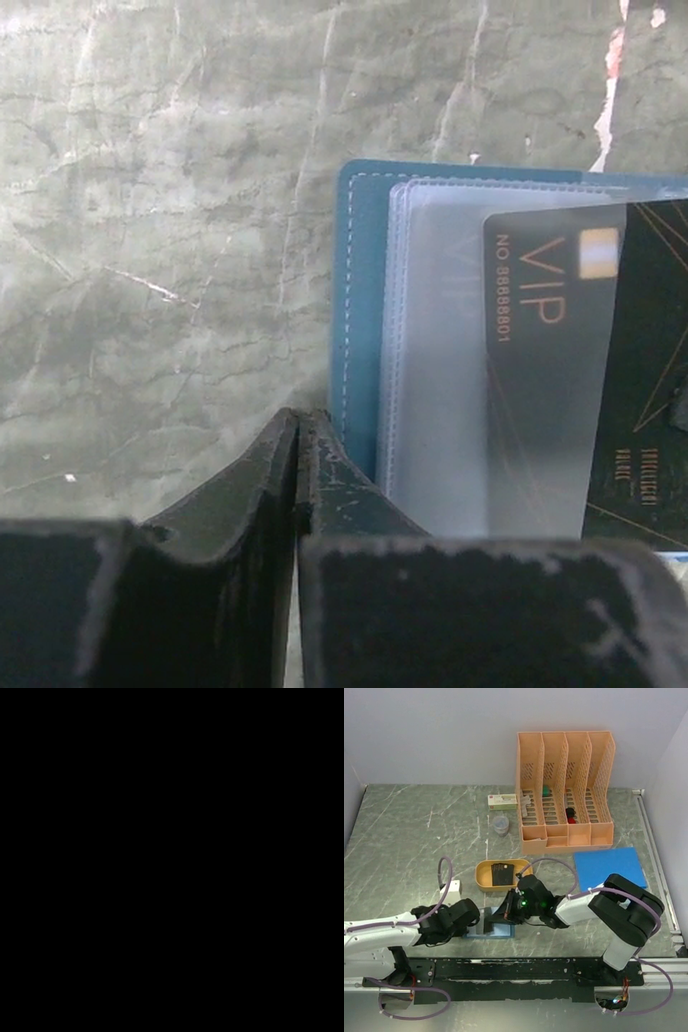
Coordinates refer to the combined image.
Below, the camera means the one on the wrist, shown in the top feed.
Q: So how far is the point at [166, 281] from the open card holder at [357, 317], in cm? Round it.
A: approx. 4 cm
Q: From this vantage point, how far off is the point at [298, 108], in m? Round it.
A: approx. 0.13 m
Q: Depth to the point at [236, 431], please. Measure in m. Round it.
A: approx. 0.15 m
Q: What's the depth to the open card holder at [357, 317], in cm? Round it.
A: approx. 15 cm
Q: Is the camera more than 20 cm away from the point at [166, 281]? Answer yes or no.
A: no
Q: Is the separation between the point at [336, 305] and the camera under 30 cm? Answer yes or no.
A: yes
